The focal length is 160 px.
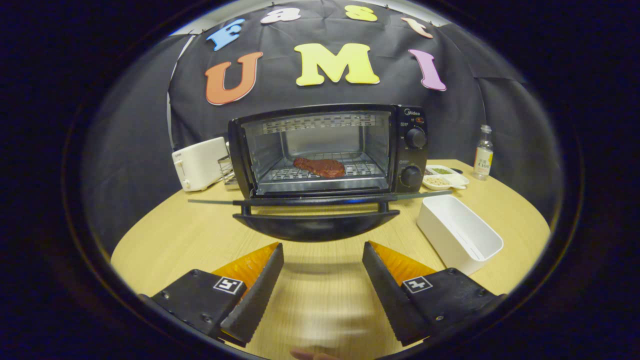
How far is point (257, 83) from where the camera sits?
50.6 cm

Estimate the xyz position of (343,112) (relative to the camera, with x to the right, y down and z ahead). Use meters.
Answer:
(0.030, -0.124, 0.227)

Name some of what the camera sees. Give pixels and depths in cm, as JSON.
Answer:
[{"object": "oven", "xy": [327, 150], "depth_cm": 46.4}]

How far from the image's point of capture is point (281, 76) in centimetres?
50.5

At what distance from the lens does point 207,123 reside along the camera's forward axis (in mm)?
542

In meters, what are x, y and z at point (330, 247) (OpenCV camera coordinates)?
(0.008, 0.100, 0.200)

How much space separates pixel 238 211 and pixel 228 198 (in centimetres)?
9.5

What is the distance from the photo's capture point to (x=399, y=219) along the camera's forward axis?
9.59 inches

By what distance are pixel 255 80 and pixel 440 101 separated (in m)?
0.862

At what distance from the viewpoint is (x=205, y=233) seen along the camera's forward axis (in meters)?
0.222

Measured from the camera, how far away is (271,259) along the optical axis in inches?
4.39

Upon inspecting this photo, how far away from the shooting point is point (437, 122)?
1.888 ft

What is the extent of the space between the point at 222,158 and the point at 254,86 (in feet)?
1.315

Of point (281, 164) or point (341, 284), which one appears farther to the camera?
point (281, 164)

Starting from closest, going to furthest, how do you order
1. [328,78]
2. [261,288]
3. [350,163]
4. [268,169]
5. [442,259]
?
[261,288], [442,259], [268,169], [350,163], [328,78]

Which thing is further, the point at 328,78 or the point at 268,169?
the point at 328,78

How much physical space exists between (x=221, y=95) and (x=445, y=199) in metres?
0.872

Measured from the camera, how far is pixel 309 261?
0.179 metres
